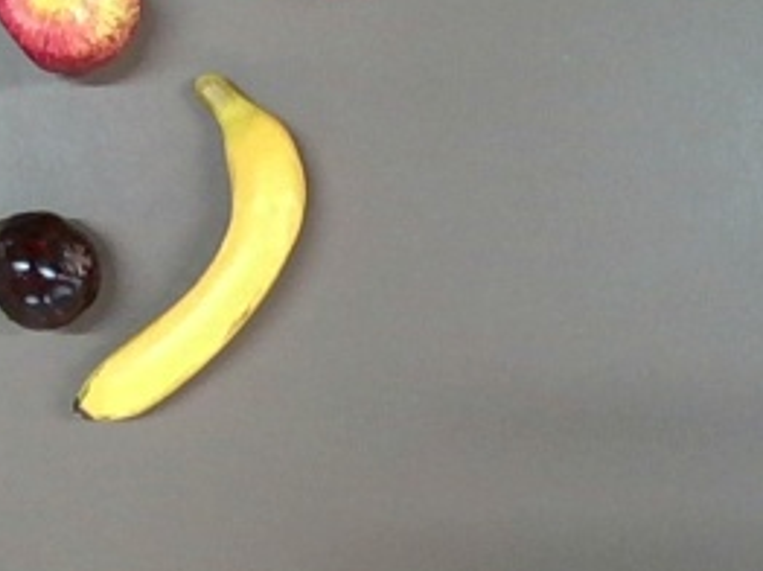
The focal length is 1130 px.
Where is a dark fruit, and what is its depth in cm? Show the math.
Position in the image: (42, 272)
Opposite edges: (40, 211), (40, 327)
Apparent size = 327 − 211 = 116 px
Real size ≈ 5.9 cm
Depth = focal length × real size / apparent size = 1130 × 5.9 / 116 = 57.5 cm
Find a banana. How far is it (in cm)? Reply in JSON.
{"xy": [184, 339], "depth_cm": 58.2}
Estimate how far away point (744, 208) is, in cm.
60.0
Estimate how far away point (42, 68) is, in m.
0.559
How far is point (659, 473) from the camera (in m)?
0.620
